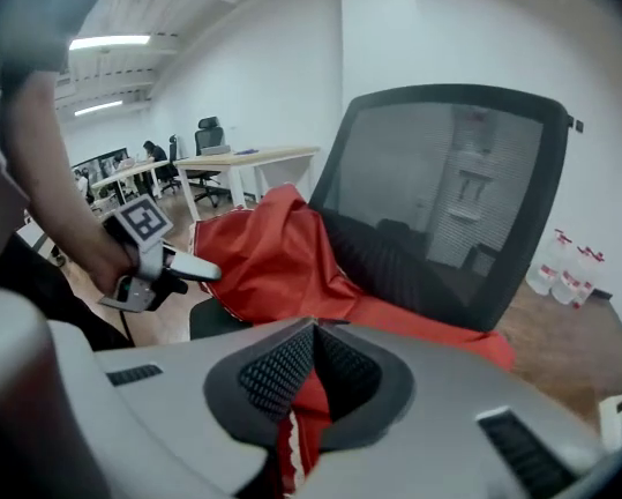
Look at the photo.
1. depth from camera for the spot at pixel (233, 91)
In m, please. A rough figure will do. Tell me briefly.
Approximately 1.7 meters.
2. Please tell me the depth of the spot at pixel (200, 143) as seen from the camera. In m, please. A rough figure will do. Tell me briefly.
Looks like 2.2 meters.
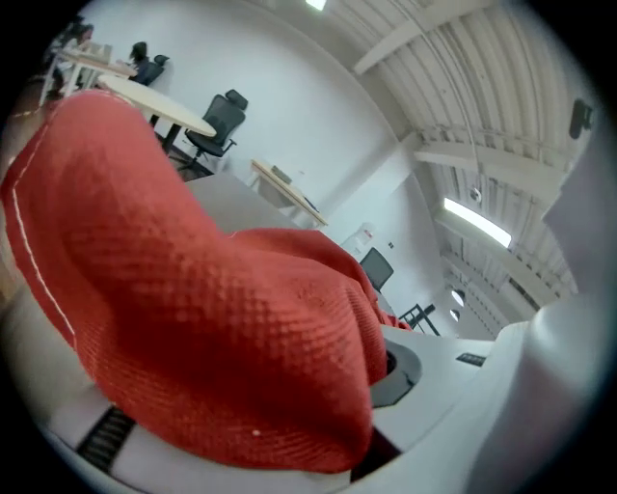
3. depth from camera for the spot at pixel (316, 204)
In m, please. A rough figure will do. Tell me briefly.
Approximately 2.5 meters.
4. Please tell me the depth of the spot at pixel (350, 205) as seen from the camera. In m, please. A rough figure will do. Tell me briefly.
Looks like 2.3 meters.
